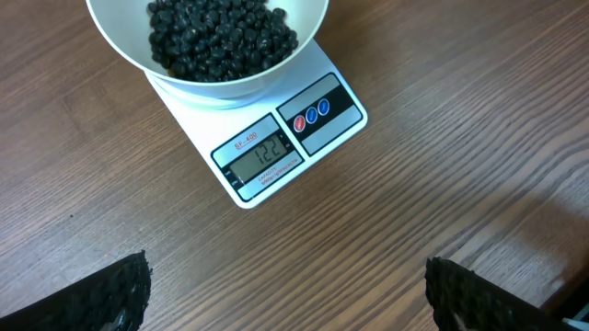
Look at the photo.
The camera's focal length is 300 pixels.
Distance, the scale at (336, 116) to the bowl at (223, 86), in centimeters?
about 12.3 cm
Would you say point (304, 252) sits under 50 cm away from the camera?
yep
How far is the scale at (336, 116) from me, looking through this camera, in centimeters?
about 28.5 cm
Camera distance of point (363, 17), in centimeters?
about 32.5 cm
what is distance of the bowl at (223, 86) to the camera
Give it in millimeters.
about 197 mm
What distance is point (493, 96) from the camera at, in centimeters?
about 32.4 cm
